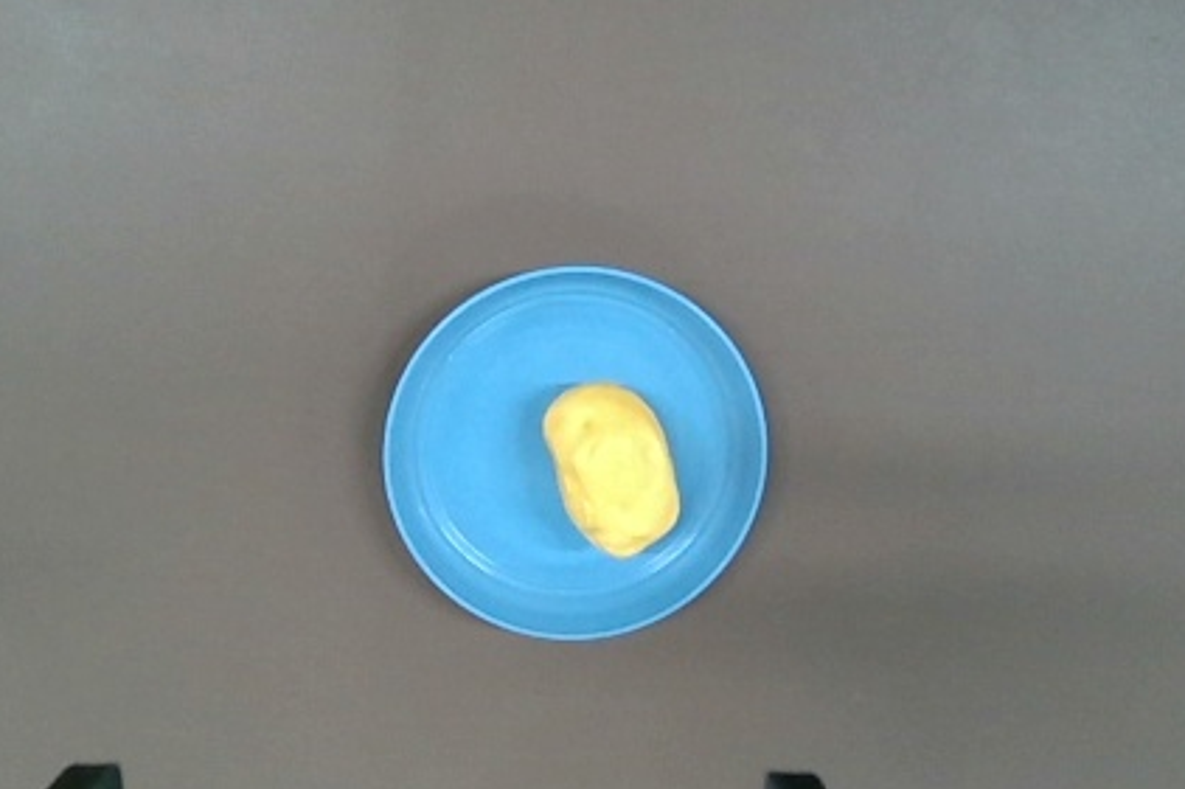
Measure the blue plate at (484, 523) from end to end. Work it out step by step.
Physical size ≈ 19.9 cm
Edges: (386, 453), (768, 453)
Apparent size = 768 − 386 = 382 px
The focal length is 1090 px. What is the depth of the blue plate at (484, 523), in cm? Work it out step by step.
Distance from the camera = focal length × physical size / apparent size = 1090 × 19.9 / 382 = 56.8 cm
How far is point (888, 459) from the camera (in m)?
0.590
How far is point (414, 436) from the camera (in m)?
0.564
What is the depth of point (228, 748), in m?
0.608
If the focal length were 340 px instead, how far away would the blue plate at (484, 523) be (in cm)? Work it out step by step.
Distance from the camera = focal length × physical size / apparent size = 340 × 19.9 / 382 = 17.7 cm
